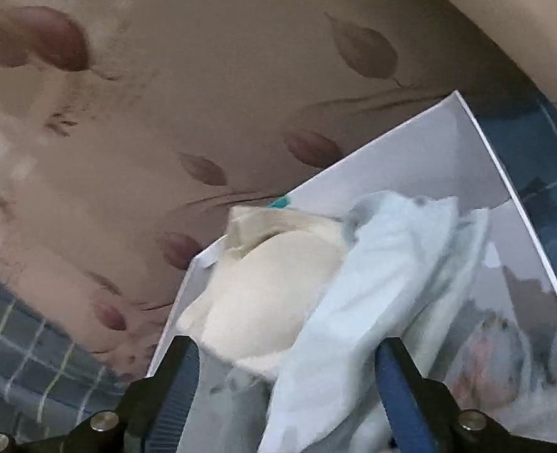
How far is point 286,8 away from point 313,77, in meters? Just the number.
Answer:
0.087
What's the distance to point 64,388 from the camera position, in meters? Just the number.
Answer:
0.878
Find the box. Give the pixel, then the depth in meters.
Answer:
420,144, 0.273 metres
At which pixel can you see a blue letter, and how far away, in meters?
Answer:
can't see any blue letter
